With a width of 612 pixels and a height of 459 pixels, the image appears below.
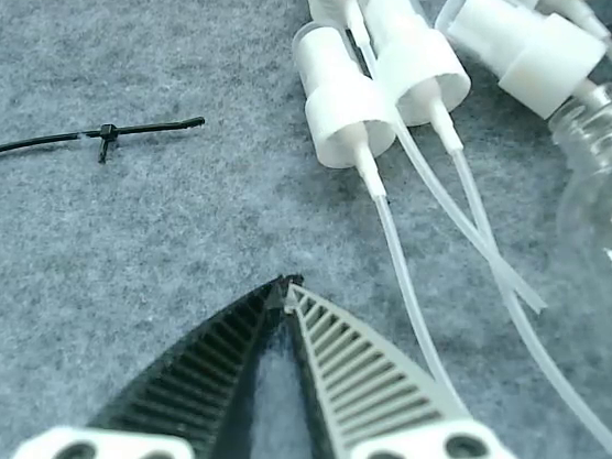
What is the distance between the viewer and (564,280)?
0.13 m

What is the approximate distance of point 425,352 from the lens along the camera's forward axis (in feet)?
0.44

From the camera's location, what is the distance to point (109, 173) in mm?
169

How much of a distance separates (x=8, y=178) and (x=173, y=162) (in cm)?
6.4

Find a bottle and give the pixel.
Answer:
[605,188]

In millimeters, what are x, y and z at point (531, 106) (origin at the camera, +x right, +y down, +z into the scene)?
(61, -33, 136)

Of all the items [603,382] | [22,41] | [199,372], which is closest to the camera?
[199,372]

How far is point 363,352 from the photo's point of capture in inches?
4.01

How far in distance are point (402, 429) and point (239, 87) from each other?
12.4 centimetres

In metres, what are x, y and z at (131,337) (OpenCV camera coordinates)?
(-0.053, 0.033, 0.151)

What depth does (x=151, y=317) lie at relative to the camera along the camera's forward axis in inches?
5.98

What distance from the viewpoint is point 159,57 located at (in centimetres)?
17.8

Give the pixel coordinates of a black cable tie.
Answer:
[101, 133]

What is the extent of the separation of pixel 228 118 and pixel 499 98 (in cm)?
8.5

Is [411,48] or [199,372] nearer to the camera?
[199,372]

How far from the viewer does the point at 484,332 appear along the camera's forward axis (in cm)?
13.2

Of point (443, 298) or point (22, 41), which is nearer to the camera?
point (443, 298)

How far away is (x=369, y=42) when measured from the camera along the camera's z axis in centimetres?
15.0

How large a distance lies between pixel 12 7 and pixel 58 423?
0.539ft
